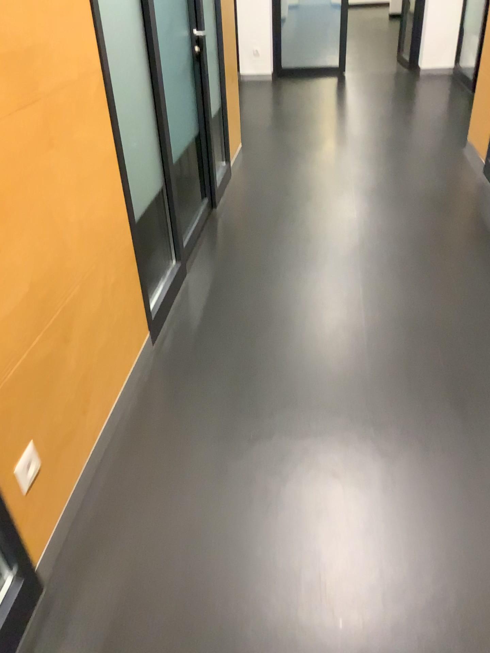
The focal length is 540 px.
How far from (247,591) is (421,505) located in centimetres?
56

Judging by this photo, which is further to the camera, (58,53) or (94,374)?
(94,374)

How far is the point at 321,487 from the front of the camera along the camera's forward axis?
164cm

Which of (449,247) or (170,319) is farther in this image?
(449,247)

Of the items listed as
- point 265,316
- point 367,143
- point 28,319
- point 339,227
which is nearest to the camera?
point 28,319

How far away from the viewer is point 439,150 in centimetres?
427

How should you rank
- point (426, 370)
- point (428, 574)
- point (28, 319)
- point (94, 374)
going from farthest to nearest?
point (426, 370), point (94, 374), point (428, 574), point (28, 319)

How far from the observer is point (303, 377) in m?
2.06

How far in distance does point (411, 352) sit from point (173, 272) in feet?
3.97

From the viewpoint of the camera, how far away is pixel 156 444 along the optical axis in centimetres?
181

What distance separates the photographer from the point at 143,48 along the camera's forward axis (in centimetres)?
205

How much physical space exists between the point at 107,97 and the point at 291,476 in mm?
1375

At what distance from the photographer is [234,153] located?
4.20 metres

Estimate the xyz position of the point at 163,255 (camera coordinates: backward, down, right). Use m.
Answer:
(-2.44, -0.29, -0.36)

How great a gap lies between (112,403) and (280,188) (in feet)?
7.65

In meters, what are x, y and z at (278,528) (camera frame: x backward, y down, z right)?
(-1.53, 0.59, 0.10)

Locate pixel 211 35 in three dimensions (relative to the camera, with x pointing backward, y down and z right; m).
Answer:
(-3.58, -1.87, -0.21)

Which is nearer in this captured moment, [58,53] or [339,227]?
[58,53]

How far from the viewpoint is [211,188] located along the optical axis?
3779 millimetres

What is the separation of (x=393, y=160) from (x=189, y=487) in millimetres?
3253

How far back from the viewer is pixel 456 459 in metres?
1.70

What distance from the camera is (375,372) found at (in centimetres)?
206

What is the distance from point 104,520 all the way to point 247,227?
2105mm
